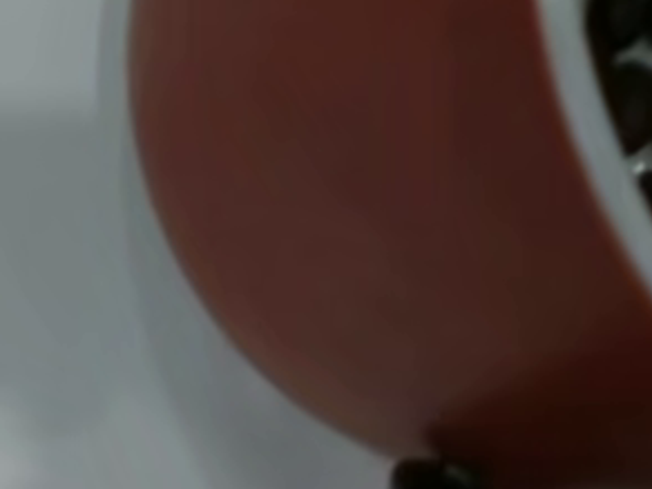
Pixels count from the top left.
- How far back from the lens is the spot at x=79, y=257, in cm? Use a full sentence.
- The spot at x=79, y=257 has a depth from the camera of 15.7 cm.
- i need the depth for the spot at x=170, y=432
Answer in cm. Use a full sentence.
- From the look of it, the spot at x=170, y=432 is 16.3 cm from the camera.
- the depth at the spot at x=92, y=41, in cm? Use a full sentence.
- In camera coordinates, the spot at x=92, y=41 has a depth of 15.6 cm.
